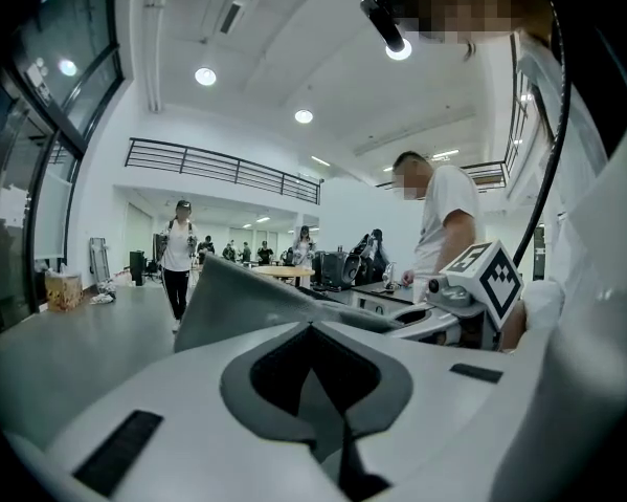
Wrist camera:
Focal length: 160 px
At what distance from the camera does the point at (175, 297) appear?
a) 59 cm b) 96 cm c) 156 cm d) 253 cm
c) 156 cm
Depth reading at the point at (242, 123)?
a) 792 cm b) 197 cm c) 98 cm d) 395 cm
d) 395 cm
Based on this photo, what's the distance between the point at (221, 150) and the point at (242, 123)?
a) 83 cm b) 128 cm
b) 128 cm
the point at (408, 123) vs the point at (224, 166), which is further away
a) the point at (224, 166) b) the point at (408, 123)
b) the point at (408, 123)
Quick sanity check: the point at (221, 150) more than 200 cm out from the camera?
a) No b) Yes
b) Yes
